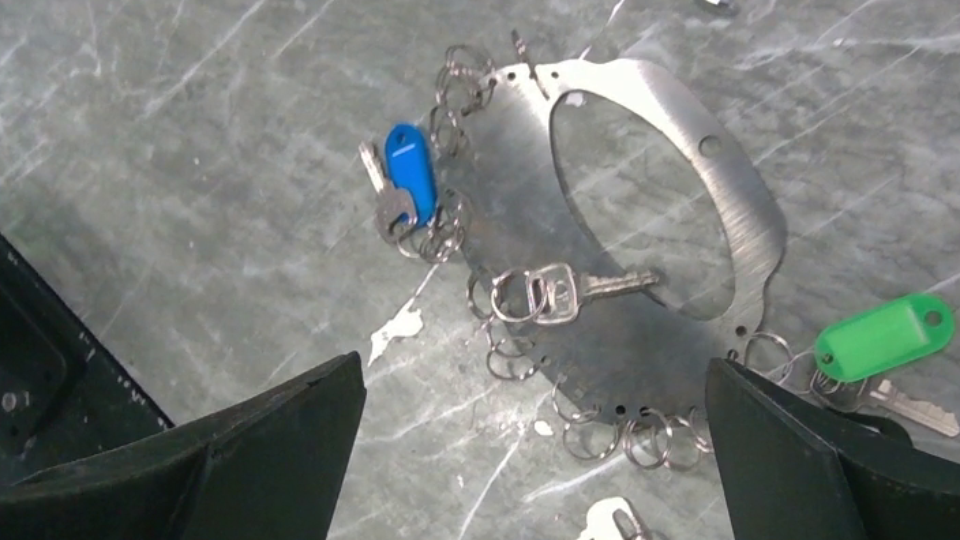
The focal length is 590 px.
Shove the green tag seen at (902, 332) away from the blue-tagged key seen at (408, 154): does it go left or right in this picture?

right

To close the horizontal gap between the blue-tagged key seen at (408, 154) and the gripper by moving only the gripper, should it be shifted left or right?

left

If this image were displayed mirrored, would the green tag seen at (902, 332) show up on the left or right half?

left

